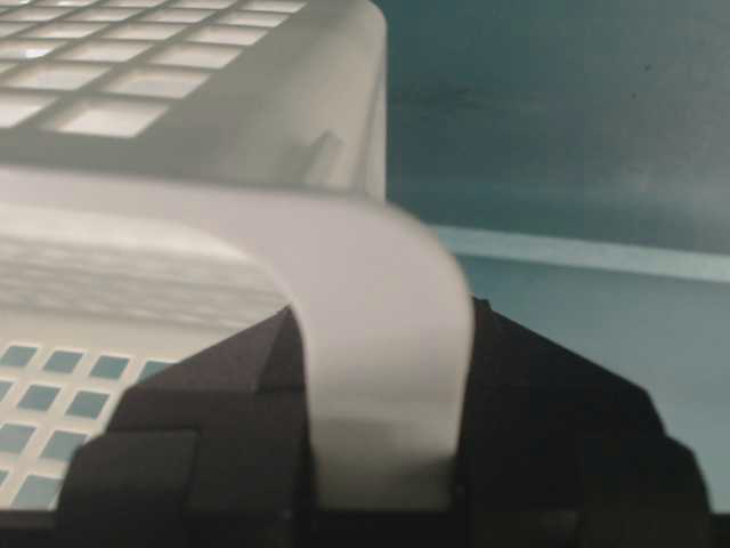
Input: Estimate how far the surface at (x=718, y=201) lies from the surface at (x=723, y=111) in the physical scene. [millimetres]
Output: About 37 mm apart.
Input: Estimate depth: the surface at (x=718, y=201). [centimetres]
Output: Around 27.8 cm.
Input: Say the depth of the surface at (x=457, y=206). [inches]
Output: It's 11.6 in away.
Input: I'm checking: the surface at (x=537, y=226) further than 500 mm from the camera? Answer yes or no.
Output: No.
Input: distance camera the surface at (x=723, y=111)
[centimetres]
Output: Somewhere near 25.6 cm.
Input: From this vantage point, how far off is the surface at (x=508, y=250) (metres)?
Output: Somewhere near 0.305 m.
